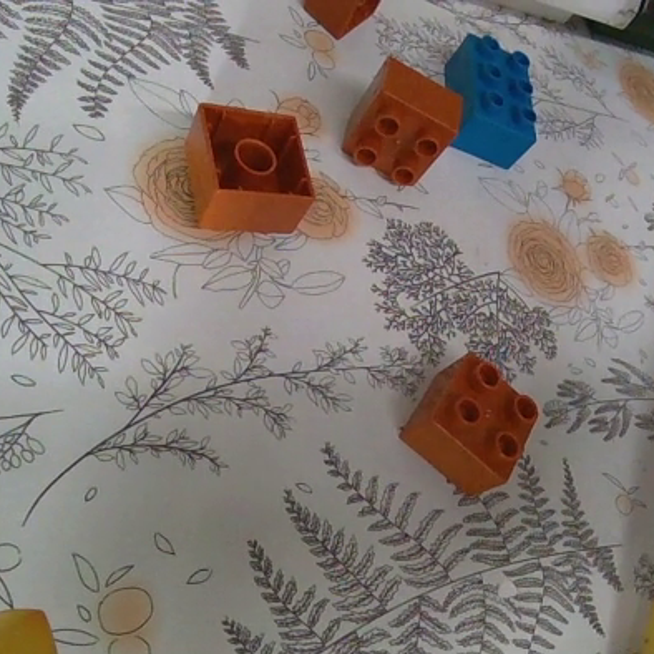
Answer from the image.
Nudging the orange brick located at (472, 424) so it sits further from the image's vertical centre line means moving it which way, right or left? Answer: right
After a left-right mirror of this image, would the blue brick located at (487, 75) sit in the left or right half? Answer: left
